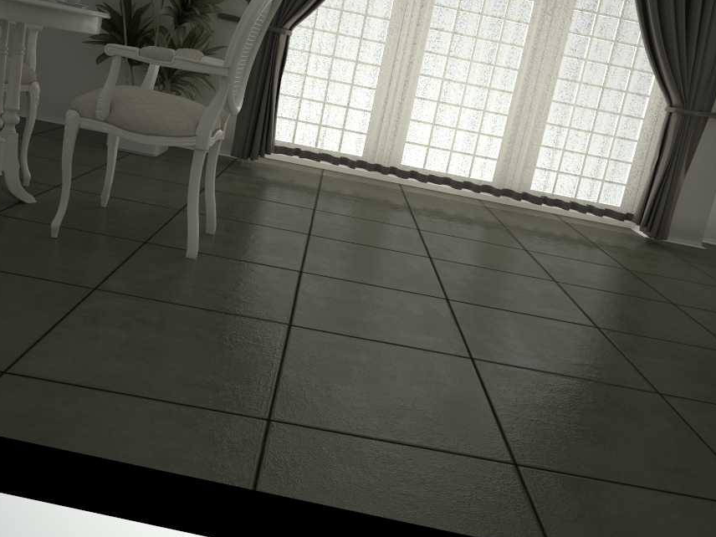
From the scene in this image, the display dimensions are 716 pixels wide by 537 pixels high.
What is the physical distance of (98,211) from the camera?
315 centimetres

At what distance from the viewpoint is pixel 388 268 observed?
320 cm

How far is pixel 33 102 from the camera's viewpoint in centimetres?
318

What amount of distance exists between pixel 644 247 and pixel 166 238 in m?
3.37

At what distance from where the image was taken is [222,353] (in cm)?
204

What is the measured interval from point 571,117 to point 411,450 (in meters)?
3.93

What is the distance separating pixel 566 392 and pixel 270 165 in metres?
3.36

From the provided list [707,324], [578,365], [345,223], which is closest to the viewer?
[578,365]

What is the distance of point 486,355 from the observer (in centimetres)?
243

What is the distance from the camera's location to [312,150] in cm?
514

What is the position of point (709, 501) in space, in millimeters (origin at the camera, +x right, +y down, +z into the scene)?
(828, 544, 1813)

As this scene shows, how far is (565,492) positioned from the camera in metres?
1.72

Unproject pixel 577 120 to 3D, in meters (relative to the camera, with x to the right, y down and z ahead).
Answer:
(1.53, -1.03, 5.10)

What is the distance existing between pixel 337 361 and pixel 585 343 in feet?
3.57

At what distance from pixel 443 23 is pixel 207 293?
317 cm

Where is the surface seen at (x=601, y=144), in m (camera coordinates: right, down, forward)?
(1.70, -0.87, 5.12)

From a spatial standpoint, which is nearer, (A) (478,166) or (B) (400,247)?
(B) (400,247)

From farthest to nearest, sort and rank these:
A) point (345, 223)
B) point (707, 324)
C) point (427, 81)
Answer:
point (427, 81), point (345, 223), point (707, 324)

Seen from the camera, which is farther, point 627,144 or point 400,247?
point 627,144

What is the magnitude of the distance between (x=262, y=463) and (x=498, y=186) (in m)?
3.93

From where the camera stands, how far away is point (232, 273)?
271cm

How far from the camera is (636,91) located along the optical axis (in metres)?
5.02

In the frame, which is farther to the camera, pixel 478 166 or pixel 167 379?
pixel 478 166
